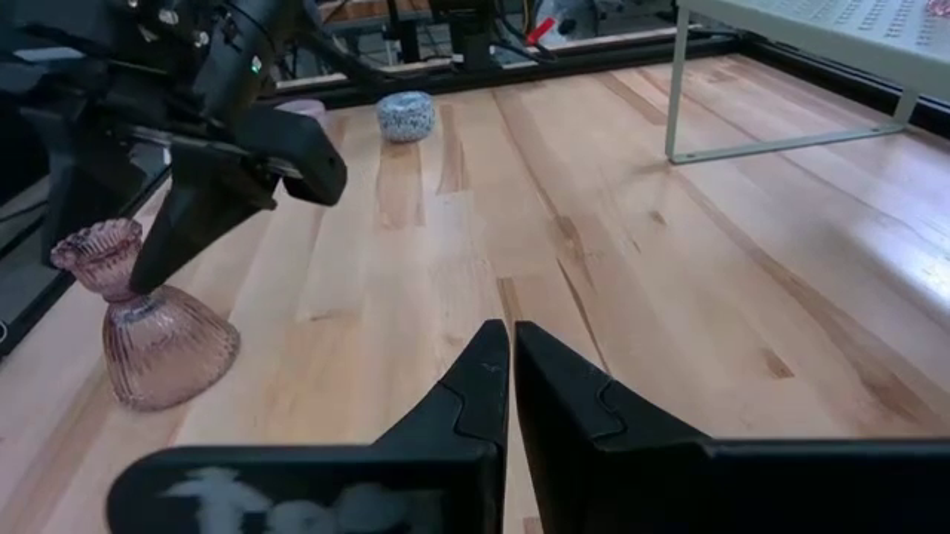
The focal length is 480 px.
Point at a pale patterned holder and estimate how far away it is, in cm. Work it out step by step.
Position in the image: (169, 341)
Opposite edges: (109, 221), (193, 397)
Apparent size = √((193 - 109)² + (397 - 221)²) = 195 px
True size ≈ 10.1 cm
Distance from the camera = focal length · true size / apparent size = 480 · 10.1 / 195 = 24.9 cm
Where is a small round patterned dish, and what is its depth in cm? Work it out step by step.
Position in the image: (404, 110)
Opposite edges: (377, 117), (434, 117)
Apparent size = 434 - 377 = 57 px
True size ≈ 6.0 cm
Distance from the camera = focal length · true size / apparent size = 480 · 6.0 / 57 = 50.5 cm
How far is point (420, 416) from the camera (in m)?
0.065
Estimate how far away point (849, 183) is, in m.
0.369
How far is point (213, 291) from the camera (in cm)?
34.0
